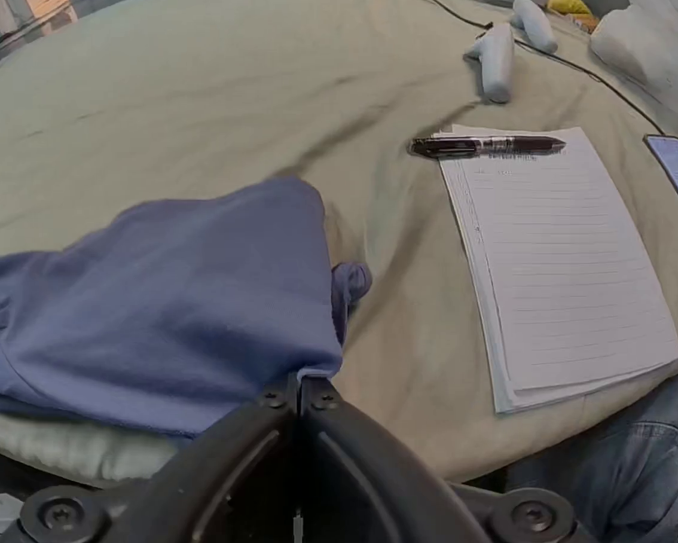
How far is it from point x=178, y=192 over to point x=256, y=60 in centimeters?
21.7 cm
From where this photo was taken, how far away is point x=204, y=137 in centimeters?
26.8 cm
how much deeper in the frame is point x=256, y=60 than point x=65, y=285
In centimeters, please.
17.3 cm
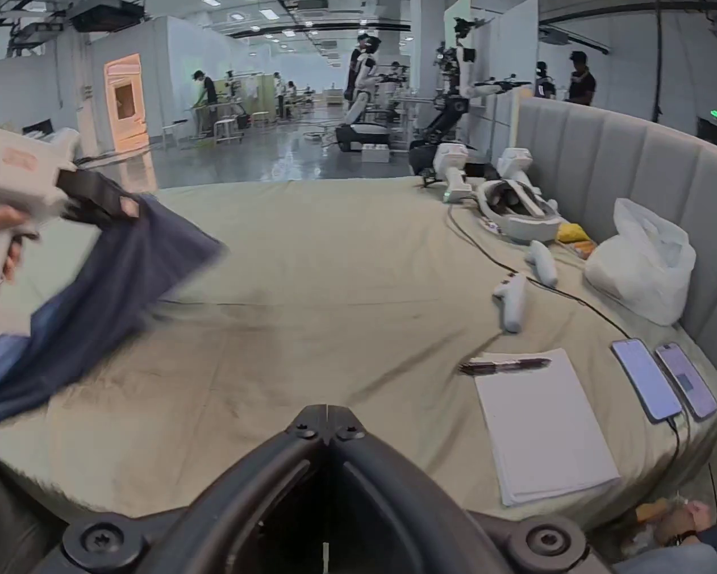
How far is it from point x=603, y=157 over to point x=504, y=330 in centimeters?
59.7 cm
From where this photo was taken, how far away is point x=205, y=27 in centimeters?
525.8 cm
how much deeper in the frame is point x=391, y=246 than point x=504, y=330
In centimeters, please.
22.5 cm
